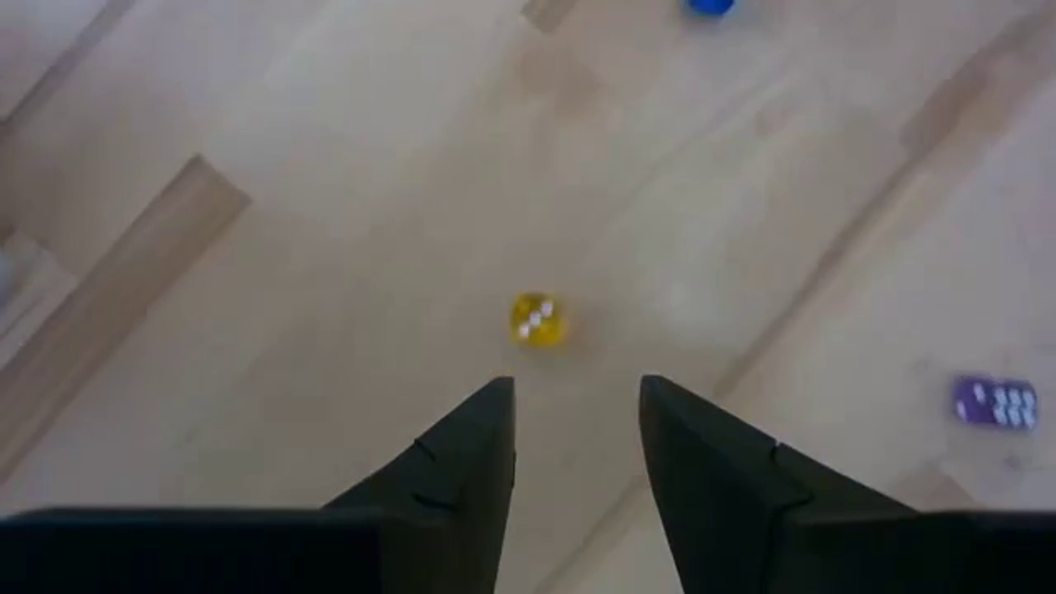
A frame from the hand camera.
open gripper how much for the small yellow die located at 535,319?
About 16 millimetres, judging by the image.
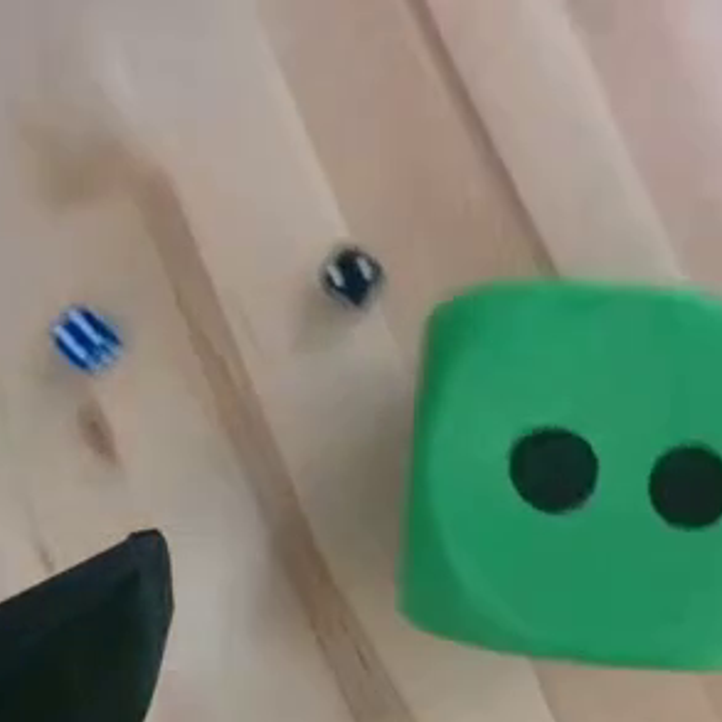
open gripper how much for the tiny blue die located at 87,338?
About 19 millimetres, judging by the image.
